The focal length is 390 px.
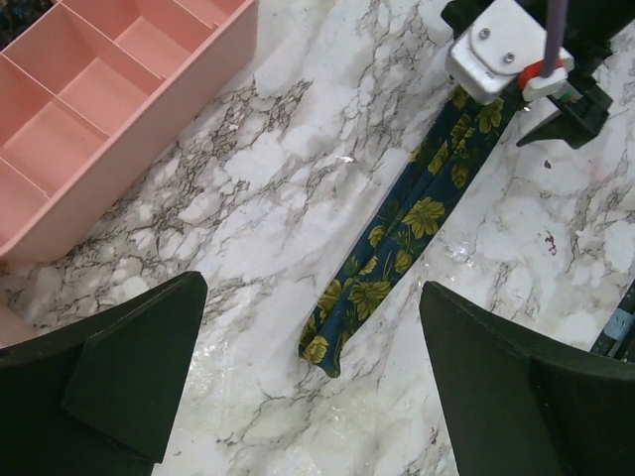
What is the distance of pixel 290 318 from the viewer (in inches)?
13.51

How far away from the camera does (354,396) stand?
0.338 metres

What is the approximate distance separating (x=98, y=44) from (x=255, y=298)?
0.254m

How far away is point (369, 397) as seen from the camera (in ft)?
1.114

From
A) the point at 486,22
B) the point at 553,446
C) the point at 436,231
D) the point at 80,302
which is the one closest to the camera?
the point at 553,446

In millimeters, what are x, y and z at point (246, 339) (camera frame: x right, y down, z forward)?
(-64, 84, 336)

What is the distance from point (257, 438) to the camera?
1.061 ft

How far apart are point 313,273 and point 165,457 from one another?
0.635 ft

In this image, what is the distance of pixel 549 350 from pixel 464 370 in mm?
25

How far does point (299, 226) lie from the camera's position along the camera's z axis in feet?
1.175

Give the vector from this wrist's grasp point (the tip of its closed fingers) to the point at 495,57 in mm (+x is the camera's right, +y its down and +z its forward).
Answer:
(107, -125, 72)

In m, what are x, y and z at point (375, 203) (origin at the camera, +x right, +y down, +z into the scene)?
(0.053, -0.037, 0.371)

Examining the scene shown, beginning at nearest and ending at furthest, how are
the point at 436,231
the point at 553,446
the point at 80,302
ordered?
the point at 553,446 < the point at 80,302 < the point at 436,231

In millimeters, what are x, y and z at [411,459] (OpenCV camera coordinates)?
(79, 188, 335)

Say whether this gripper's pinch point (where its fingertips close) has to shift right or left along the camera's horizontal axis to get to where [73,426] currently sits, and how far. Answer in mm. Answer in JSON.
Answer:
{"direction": "left", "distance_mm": 45}

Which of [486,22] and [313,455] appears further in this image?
[313,455]

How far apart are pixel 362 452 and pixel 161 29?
16.94 inches

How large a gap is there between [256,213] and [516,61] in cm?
23.1

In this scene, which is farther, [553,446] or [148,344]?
[148,344]

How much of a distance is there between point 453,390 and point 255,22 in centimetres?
33.6

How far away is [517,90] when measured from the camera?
228mm

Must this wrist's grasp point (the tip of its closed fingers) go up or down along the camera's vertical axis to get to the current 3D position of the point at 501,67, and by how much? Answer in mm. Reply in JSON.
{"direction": "up", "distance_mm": 119}

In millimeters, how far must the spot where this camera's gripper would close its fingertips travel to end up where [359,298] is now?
189

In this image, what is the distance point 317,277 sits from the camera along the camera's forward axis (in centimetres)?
35.2

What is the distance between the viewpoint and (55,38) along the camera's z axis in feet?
1.020

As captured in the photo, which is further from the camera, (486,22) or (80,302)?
(80,302)

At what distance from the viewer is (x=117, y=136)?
0.268m
